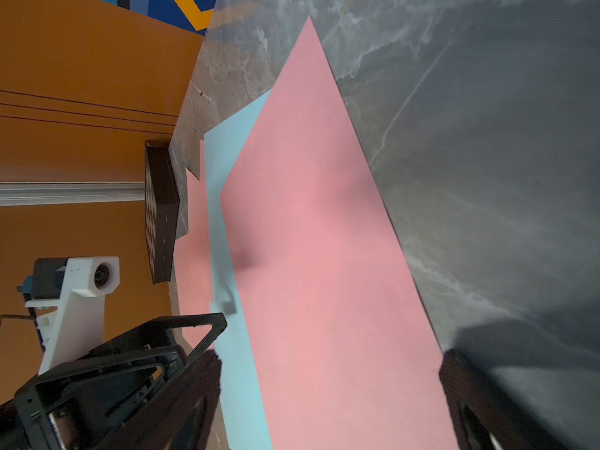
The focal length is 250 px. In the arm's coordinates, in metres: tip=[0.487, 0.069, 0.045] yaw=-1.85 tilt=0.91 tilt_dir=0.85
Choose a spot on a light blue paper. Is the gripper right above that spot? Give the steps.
Light blue paper: at (240, 397)
Spot straight below the gripper: (393, 328)
Offset right in the picture ≈ -0.213 m
Offset up in the picture ≈ -0.172 m
Picture right, in the arm's axes = (cos(yaw), sin(yaw)) = (cos(-1.85), sin(-1.85)) = (-0.276, -0.961)
Picture up, in the arm's axes = (-sin(yaw), cos(yaw)) = (0.961, -0.276)
Move = offset right × picture right + offset up × picture up = -0.213 × (-0.276, -0.961) + (-0.172) × (0.961, -0.276) = (-0.107, 0.252) m
Target = tip + move = (0.487, 0.069) + (-0.107, 0.252) = (0.380, 0.321) m
Distance to move = √((-0.107)² + 0.252²) = 0.274 m
Lined up (within 0.02 m)? 0.274 ≥ 0.02, so no
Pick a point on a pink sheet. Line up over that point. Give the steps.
Pink sheet: at (345, 349)
Spot straight below the gripper: (393, 328)
Offset right in the picture ≈ -0.033 m
Offset up in the picture ≈ -0.026 m
Picture right, in the arm's axes = (cos(yaw), sin(yaw)) = (cos(-1.85), sin(-1.85)) = (-0.276, -0.961)
Picture up, in the arm's axes = (-sin(yaw), cos(yaw)) = (0.961, -0.276)
Move = offset right × picture right + offset up × picture up = -0.033 × (-0.276, -0.961) + (-0.026) × (0.961, -0.276) = (-0.016, 0.039) m
Target = tip + move = (0.487, 0.069) + (-0.016, 0.039) = (0.471, 0.108) m
Distance to move = √((-0.016)² + 0.039²) = 0.042 m
Already lined up (within 0.02 m)? 0.042 ≥ 0.02, so no
